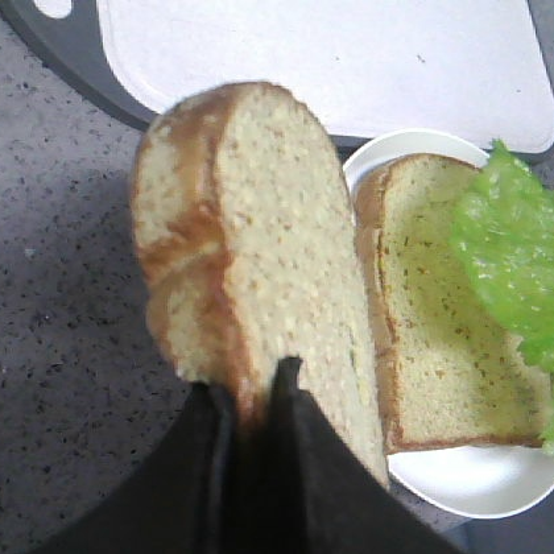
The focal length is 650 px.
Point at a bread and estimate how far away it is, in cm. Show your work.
Location: (458, 385)
Edges: (431, 156), (471, 444)
Apparent size = sqrt((471 - 431)**2 + (444 - 156)**2) = 291 px
Physical size ~ 13.7 cm
Distance from the camera = focal length * physical size / apparent size = 650 * 13.7 / 291 = 30.6 cm
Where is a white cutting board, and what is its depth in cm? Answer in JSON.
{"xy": [379, 66], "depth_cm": 34.3}
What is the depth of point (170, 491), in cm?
8.1
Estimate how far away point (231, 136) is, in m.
0.13
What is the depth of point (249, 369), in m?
0.11
